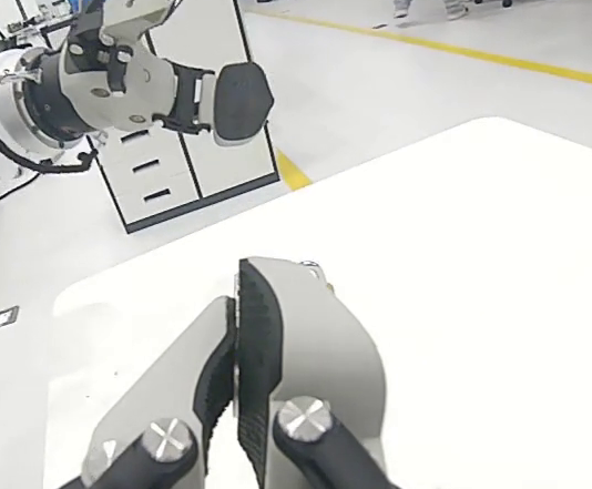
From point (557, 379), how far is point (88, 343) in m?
0.403

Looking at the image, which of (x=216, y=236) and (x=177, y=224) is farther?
(x=177, y=224)

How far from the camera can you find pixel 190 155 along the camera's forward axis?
2.425 meters

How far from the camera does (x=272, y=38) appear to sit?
5.732 meters

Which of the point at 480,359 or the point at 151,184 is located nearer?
the point at 480,359

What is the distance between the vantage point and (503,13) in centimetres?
427.8

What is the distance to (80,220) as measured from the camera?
9.503 feet

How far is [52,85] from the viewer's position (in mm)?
349

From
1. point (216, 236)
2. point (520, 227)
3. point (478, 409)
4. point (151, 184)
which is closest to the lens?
point (478, 409)

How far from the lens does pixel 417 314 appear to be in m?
0.432

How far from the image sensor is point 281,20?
21.079 feet

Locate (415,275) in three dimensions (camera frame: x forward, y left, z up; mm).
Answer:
(478, -107, -27)

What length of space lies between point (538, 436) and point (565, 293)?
138 millimetres

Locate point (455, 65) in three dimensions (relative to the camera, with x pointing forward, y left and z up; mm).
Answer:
(3512, -993, 1093)

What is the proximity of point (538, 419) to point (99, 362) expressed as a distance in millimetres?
362

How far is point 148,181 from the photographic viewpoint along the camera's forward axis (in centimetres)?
241.8

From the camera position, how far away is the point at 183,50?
218.7 cm

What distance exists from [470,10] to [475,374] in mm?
4866

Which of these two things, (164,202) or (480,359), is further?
(164,202)

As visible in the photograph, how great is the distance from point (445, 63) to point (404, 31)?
116.7 cm

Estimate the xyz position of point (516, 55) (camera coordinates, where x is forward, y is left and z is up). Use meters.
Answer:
(3.378, -1.297, 1.097)

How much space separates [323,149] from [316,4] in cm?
401.6

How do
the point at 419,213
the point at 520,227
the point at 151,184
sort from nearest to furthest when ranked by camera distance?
the point at 520,227 < the point at 419,213 < the point at 151,184
